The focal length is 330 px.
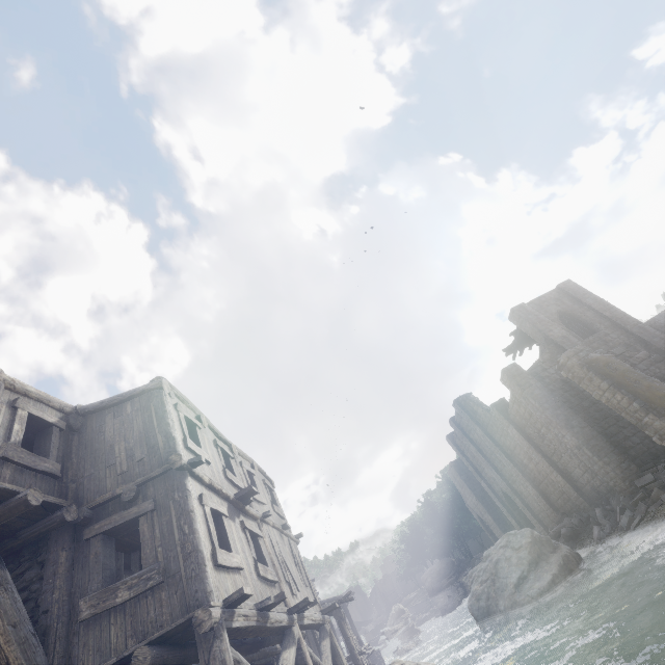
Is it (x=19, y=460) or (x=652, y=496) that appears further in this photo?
(x=652, y=496)

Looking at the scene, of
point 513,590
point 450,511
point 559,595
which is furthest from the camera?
point 450,511

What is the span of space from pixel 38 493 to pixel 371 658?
3580cm

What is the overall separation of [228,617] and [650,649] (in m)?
10.8

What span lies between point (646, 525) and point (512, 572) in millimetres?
6908

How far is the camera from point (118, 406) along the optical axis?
28.3 ft

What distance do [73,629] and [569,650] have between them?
1508cm

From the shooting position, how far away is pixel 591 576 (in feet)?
54.1

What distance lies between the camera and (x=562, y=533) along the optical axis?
2244 cm

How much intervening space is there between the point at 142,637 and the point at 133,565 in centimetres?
345

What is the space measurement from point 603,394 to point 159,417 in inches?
802

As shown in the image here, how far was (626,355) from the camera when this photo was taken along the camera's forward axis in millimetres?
17891

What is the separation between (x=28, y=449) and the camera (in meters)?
8.05

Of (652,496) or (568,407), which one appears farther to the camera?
(568,407)

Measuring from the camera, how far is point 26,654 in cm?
480

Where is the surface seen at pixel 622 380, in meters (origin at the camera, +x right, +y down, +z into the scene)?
(14.17, 2.36, 16.22)

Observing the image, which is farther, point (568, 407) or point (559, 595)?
point (568, 407)

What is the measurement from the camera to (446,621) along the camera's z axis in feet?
112

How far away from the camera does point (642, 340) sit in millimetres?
23203

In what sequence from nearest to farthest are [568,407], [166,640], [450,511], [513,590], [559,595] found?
1. [166,640]
2. [559,595]
3. [513,590]
4. [568,407]
5. [450,511]

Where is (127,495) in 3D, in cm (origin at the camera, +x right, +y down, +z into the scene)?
(-415, 329, 673)

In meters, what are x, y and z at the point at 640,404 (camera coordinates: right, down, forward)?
(14.55, 3.41, 15.70)

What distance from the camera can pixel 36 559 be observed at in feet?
20.3
